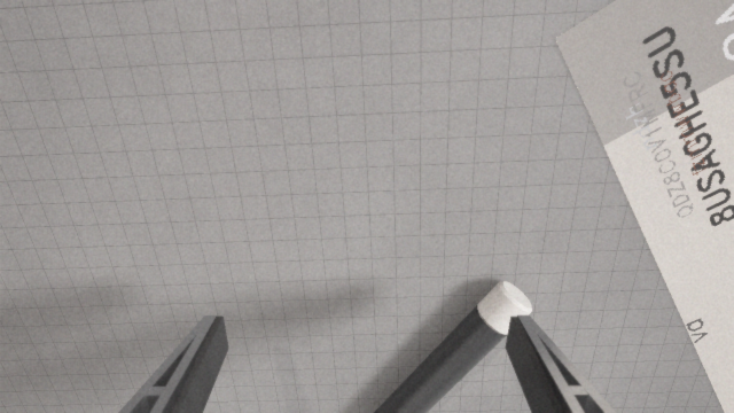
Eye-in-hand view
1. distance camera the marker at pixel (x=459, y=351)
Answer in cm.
It's about 14.6 cm away.
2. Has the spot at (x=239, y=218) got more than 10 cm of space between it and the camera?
Yep
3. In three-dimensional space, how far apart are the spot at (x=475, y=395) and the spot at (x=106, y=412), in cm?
About 15.1 cm apart.
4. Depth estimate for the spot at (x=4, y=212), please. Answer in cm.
That's 14.0 cm.
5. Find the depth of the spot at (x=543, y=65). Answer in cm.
Maybe 11.9 cm.
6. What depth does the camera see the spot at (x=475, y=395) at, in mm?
Looks like 170 mm.
